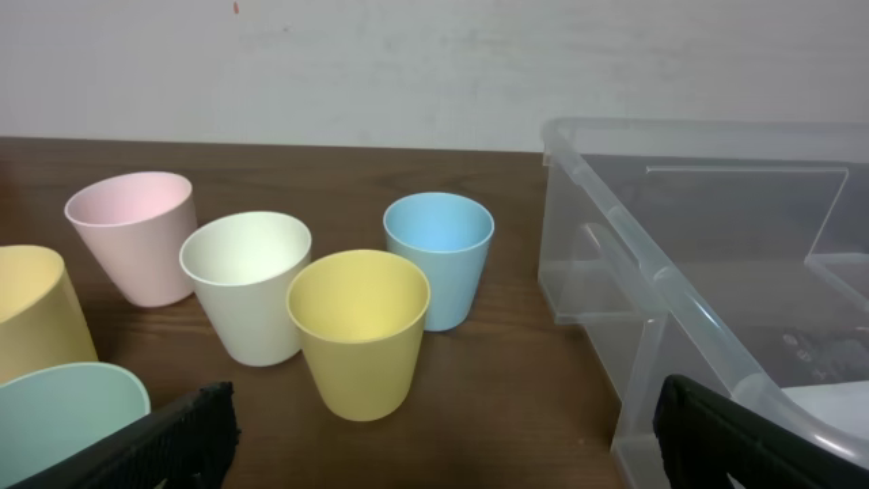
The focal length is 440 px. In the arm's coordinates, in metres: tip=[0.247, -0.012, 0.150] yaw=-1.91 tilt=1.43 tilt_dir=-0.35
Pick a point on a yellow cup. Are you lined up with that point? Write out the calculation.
Yellow cup: pixel (357, 296)
Where the gripper would land if lowered vertically: below the image
Offset right in the image ≈ -0.042 m
Offset up in the image ≈ 0.153 m
Image right, in the arm's axes = (cos(yaw), sin(yaw)) = (cos(-1.91), sin(-1.91)) = (-0.333, -0.943)
Image up, in the arm's axes = (-sin(yaw), cos(yaw)) = (0.943, -0.333)
Move = offset right · image right + offset up · image up = -0.042 · (-0.333, -0.943) + 0.153 · (0.943, -0.333) = (0.158, -0.011) m
New position = tip + move = (0.247, -0.012) + (0.158, -0.011) = (0.405, -0.023) m
Distance to move = √(0.158² + (-0.011)²) = 0.158 m
Lined up (within 0.02 m)? 0.158 ≥ 0.02, so no
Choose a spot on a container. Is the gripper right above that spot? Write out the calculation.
Container: pixel (704, 245)
Where the gripper would land if lowered vertically: below the image
Offset right in the image ≈ 0.260 m
Offset up in the image ≈ 0.281 m
Image right, in the arm's axes = (cos(yaw), sin(yaw)) = (cos(-1.91), sin(-1.91)) = (-0.333, -0.943)
Image up, in the arm's axes = (-sin(yaw), cos(yaw)) = (0.943, -0.333)
Move = offset right · image right + offset up · image up = 0.260 · (-0.333, -0.943) + 0.281 · (0.943, -0.333) = (0.178, -0.339) m
New position = tip + move = (0.247, -0.012) + (0.178, -0.339) = (0.425, -0.351) m
Distance to move = √(0.178² + (-0.339)²) = 0.383 m
Lined up (within 0.02 m)? 0.383 ≥ 0.02, so no
